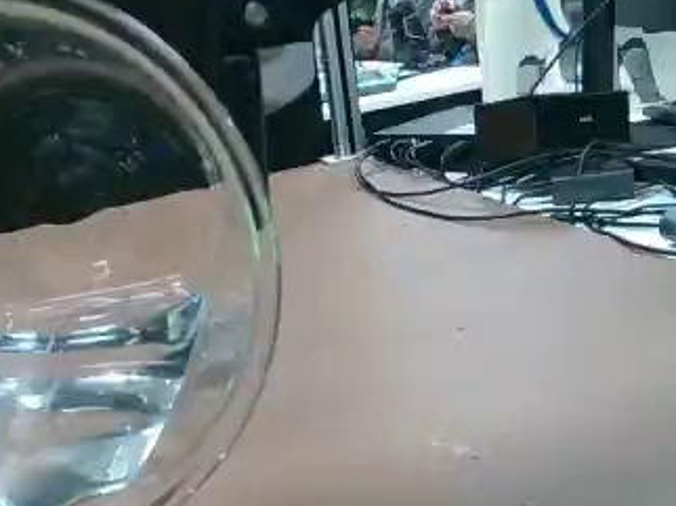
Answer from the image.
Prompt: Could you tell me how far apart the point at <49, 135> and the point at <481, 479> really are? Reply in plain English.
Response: Straight-line distance, the point at <49, 135> to the point at <481, 479>: 322 millimetres.

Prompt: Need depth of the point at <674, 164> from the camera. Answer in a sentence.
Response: The distance from the camera to the point at <674, 164> is 955 millimetres.

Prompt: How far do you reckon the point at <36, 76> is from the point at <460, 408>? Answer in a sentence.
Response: Taking depth into account, the point at <36, 76> and the point at <460, 408> are 389 millimetres apart.

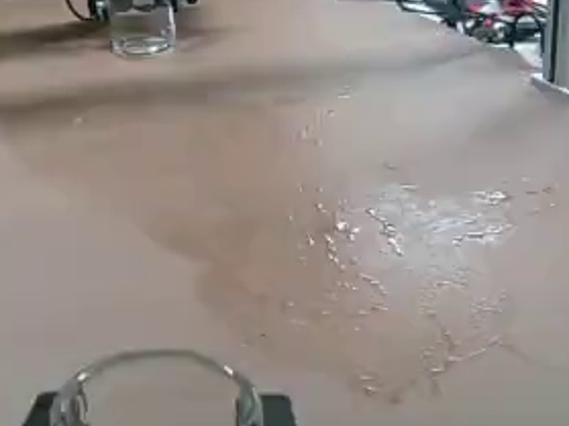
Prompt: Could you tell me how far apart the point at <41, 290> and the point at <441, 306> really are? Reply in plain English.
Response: Straight-line distance, the point at <41, 290> to the point at <441, 306>: 231 millimetres.

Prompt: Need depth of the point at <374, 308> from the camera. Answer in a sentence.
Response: The distance from the camera to the point at <374, 308> is 436 millimetres.

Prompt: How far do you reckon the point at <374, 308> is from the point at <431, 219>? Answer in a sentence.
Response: Taking depth into account, the point at <374, 308> and the point at <431, 219> are 120 millimetres apart.

